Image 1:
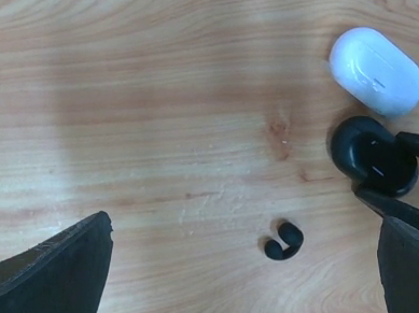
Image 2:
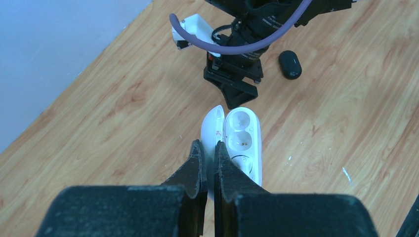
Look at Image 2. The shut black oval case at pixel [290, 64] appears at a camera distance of 17.4 inches.
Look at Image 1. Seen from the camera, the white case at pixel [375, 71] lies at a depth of 11.3 inches.
